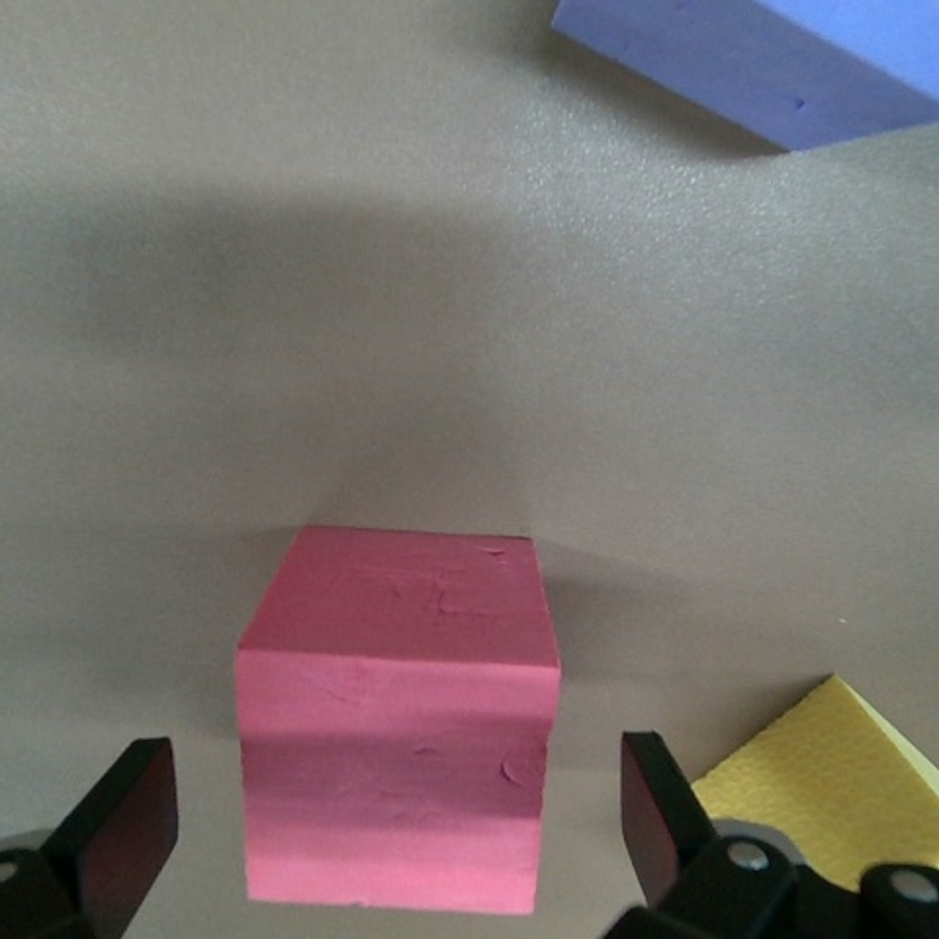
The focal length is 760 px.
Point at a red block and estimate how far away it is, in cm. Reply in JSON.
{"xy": [402, 740], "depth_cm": 14.3}
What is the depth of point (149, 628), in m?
0.202
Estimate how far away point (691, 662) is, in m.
0.202
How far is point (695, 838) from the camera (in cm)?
11.3
